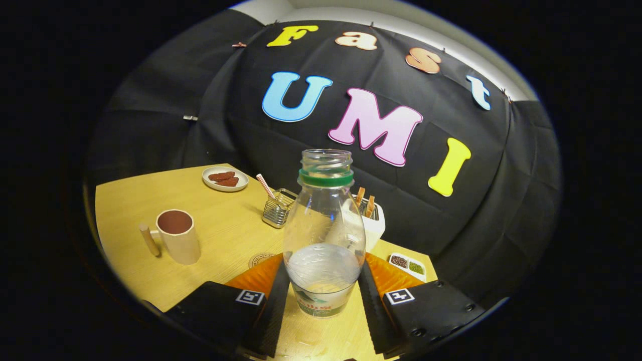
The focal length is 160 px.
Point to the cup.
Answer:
(176,235)

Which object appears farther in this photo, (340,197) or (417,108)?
(417,108)

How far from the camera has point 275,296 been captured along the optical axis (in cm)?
7.2

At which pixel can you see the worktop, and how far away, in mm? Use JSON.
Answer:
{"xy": [220, 235], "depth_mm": 349}

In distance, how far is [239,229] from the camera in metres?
0.405

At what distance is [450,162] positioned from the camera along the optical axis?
58.4 centimetres

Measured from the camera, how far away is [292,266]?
0.097 metres

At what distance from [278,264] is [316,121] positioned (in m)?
0.685

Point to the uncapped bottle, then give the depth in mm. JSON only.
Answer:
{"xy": [323, 235], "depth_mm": 91}

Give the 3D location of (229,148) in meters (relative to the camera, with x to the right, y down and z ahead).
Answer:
(-0.572, -0.266, 0.847)

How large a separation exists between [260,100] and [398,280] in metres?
0.954

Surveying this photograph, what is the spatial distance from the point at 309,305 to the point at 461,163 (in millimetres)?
839

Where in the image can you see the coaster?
(260, 259)

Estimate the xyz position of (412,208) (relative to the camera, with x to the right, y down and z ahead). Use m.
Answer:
(0.394, 0.110, 0.667)

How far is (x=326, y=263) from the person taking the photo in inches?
3.65

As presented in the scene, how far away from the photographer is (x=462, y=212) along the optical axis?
24.22 inches

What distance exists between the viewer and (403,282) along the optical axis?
8.2cm

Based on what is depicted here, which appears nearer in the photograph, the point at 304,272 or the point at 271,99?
the point at 304,272

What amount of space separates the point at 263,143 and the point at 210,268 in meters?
0.690

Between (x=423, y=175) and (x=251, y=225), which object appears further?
(x=423, y=175)

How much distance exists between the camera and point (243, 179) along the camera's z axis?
0.695 metres
